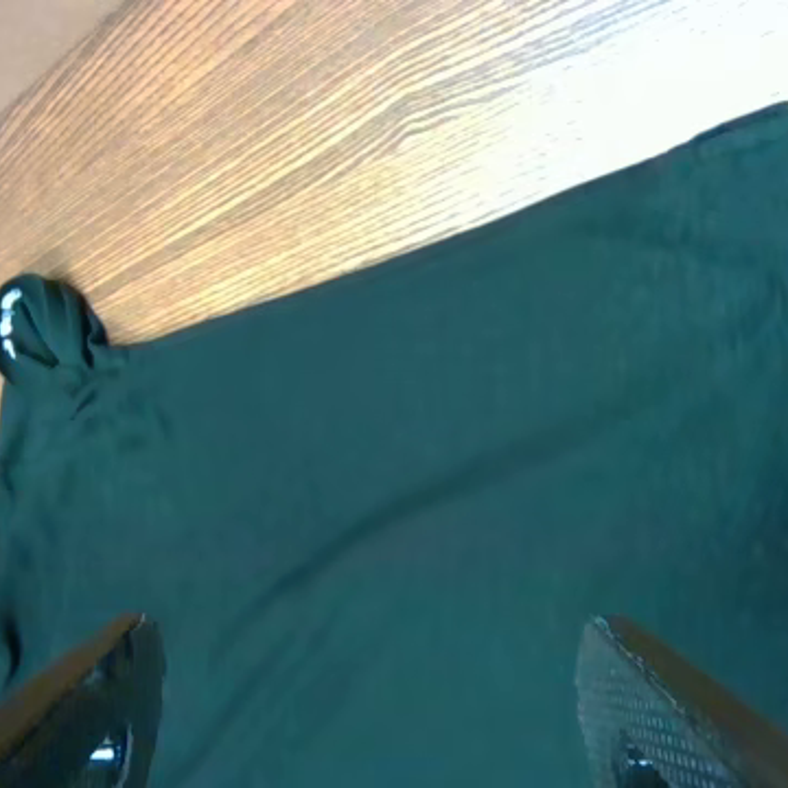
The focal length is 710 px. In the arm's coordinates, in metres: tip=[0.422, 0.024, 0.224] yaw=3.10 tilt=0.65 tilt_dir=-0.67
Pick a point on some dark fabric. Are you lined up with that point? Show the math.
Dark fabric: pixel (513, 438)
Going straight down, the gripper lands at: (666, 444)
Error right in the image ≈ -0.067 m
Error up in the image ≈ -0.003 m
Image right, in the arm's axes = (cos(yaw), sin(yaw)) = (cos(3.10), sin(3.10)) = (-0.999, 0.042)
Image up, in the arm's axes = (-sin(yaw), cos(yaw)) = (-0.042, -0.999)
Move = error right · image right + error up · image up = -0.067 · (-0.999, 0.042) + (-0.003) · (-0.042, -0.999) = (0.067, 0.000) m
Goal = tip + move = (0.422, 0.024) + (0.067, 0.000) = (0.489, 0.024) m
Distance to move = √(0.067² + 0.000²) = 0.067 m
Lined up (within 0.02 m)? 0.067 ≥ 0.02, so no
